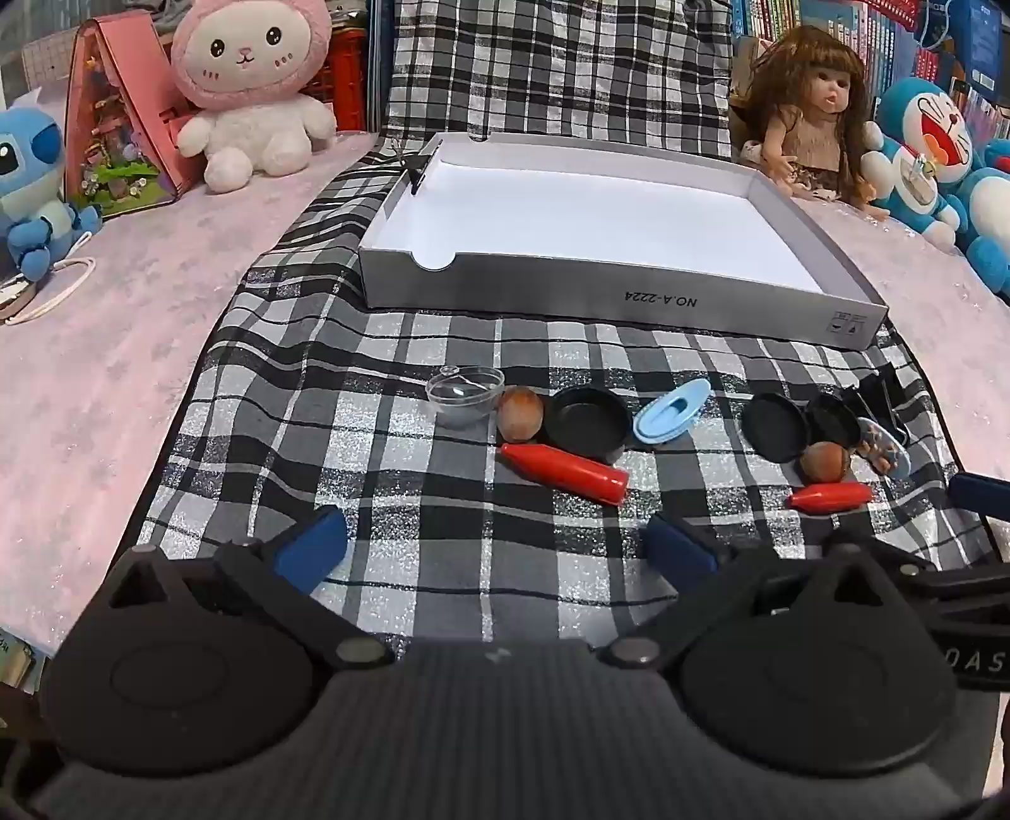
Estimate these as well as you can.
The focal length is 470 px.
How wide is the brown hazelnut-like nut at pixel (521, 408), so I know how far to open the claw? Measure in centimeters. Just the number. 1.7
Which sits closer to the camera, the pink bunny plush at pixel (243, 58) or the red tapered plastic stick at pixel (548, 465), in this frame? red tapered plastic stick
